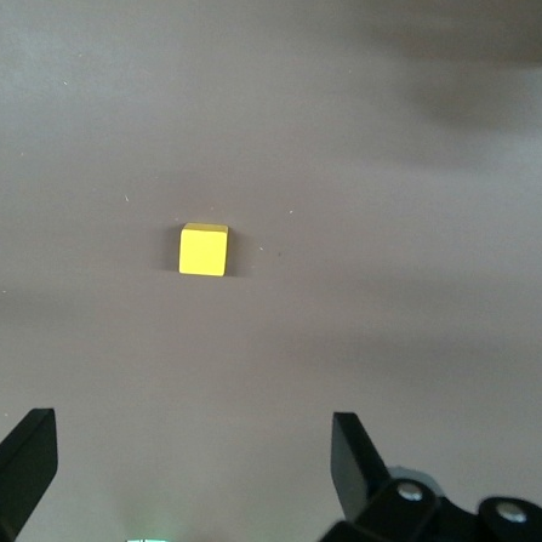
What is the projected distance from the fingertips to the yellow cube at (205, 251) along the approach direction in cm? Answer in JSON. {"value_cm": 35.3}
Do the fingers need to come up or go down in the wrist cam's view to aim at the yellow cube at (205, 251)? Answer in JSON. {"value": "up"}
